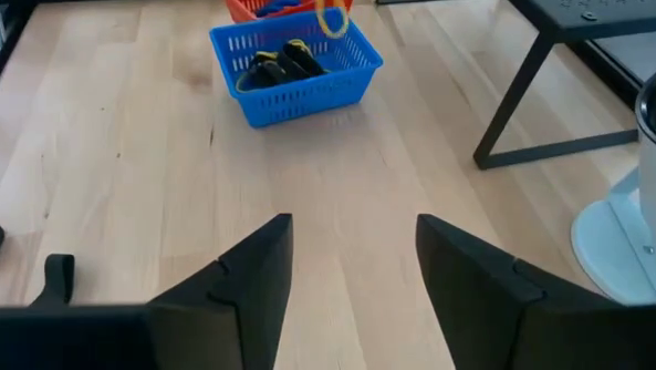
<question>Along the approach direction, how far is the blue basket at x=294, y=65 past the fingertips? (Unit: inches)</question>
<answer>Approximately 11.4 in.</answer>
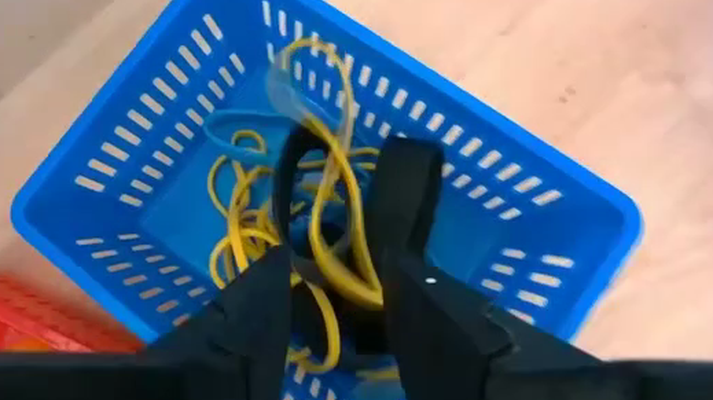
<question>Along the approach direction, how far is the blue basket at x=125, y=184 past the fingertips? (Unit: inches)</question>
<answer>Approximately 2.5 in.</answer>
